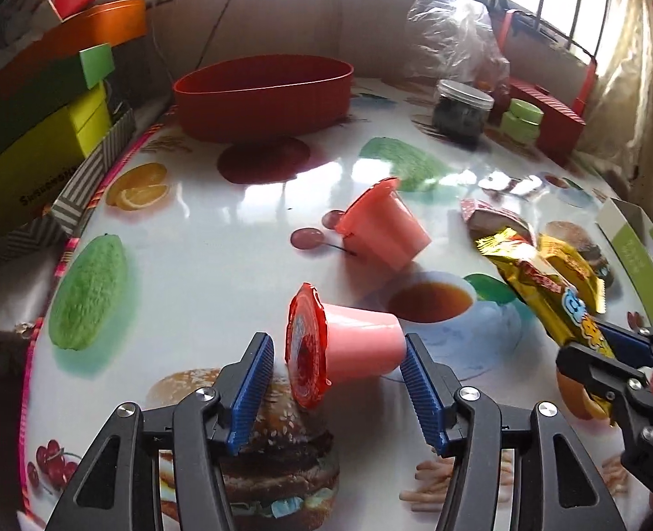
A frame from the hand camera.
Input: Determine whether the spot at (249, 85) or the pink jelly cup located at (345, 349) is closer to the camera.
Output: The pink jelly cup located at (345, 349)
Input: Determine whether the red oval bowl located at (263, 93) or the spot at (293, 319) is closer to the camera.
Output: The spot at (293, 319)
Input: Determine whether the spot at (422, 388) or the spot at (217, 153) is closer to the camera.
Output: The spot at (422, 388)
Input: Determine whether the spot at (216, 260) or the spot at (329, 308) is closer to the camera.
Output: The spot at (329, 308)
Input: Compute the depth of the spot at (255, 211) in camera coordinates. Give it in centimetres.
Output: Roughly 18.5 cm
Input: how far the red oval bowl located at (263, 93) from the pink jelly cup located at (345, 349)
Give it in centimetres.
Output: Roughly 21.9 cm
